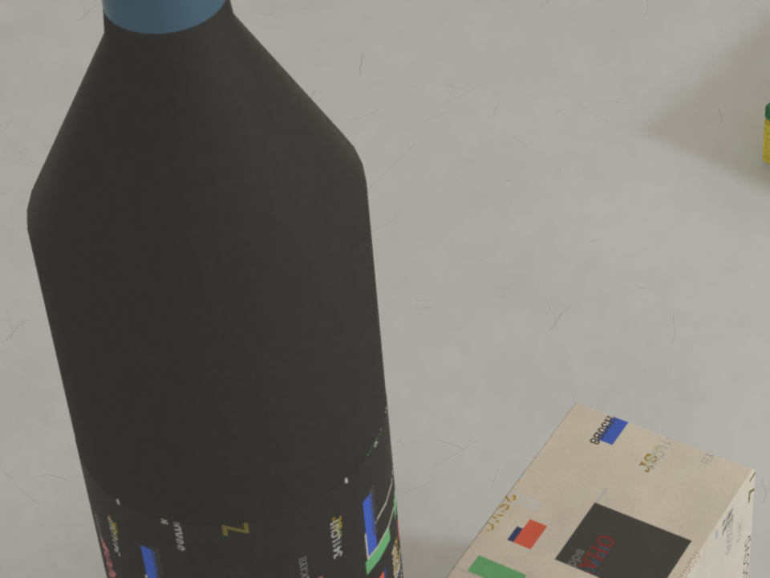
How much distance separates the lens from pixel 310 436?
586 mm

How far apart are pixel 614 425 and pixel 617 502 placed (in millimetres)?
33

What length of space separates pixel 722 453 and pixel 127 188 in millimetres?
341

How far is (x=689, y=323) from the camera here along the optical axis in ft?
2.841

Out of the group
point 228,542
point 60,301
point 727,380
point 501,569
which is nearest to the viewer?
point 60,301

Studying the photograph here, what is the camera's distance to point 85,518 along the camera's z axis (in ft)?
2.664

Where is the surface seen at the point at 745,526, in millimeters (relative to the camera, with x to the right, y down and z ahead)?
(115, 76, 717)

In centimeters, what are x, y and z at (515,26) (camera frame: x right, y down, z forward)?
(5.9, -11.9, 101.6)

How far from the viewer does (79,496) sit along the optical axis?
820 mm

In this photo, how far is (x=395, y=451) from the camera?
82.6 centimetres

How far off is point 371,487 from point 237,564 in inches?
1.72

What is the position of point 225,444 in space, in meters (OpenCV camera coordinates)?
(-0.041, 0.040, 0.577)

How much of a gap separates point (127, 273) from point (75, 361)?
0.043 metres

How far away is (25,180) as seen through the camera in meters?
0.957

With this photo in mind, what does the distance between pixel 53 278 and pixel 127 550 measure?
0.097m

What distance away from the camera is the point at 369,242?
582 millimetres

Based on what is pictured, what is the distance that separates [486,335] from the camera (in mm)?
868

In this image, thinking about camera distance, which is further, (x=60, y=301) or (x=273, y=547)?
(x=273, y=547)

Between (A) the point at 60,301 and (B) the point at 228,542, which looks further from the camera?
(B) the point at 228,542

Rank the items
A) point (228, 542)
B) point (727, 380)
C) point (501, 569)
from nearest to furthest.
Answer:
point (228, 542) < point (501, 569) < point (727, 380)

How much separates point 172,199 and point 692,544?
0.228m

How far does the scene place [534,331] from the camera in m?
0.868

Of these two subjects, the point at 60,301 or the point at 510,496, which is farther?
the point at 510,496
